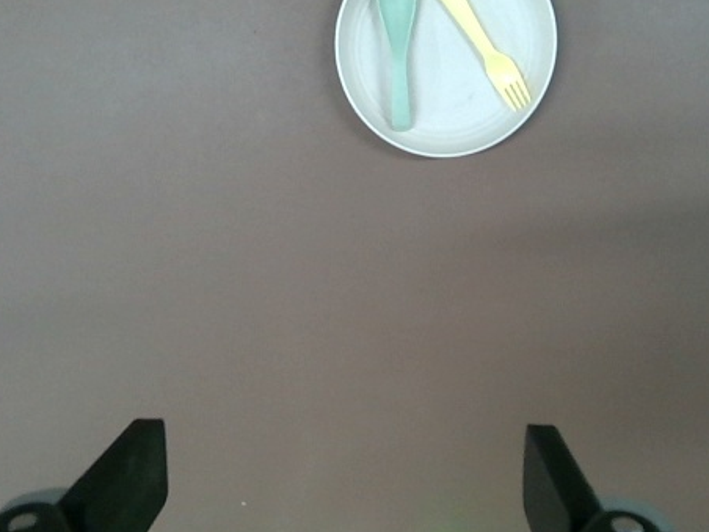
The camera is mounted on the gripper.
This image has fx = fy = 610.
camera depth of pixel (361,13): 546 mm
est. distance pixel (512,493) to the plate at (466,105): 428 mm
deeper object, pixel (130,451) vs the plate at (466,105): The plate at (466,105)
pixel (221,317) camera distance: 649 mm
farther one between pixel (424,517) and pixel (178,40): Pixel (424,517)
measured depth of pixel (419,171): 591 mm
depth of pixel (512,493): 683 mm
pixel (419,171) distance from pixel (178,40): 262 mm
